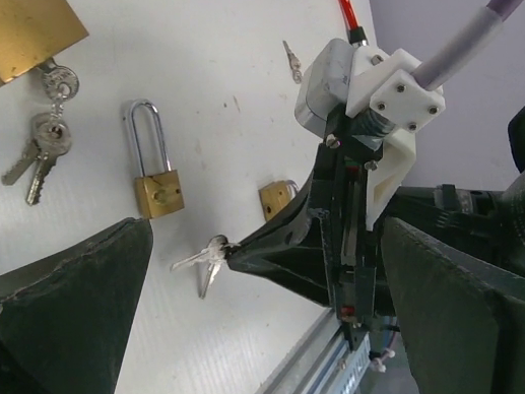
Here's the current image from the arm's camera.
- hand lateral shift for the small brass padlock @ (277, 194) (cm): 1.1 to the right
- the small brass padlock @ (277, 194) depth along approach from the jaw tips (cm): 13.7
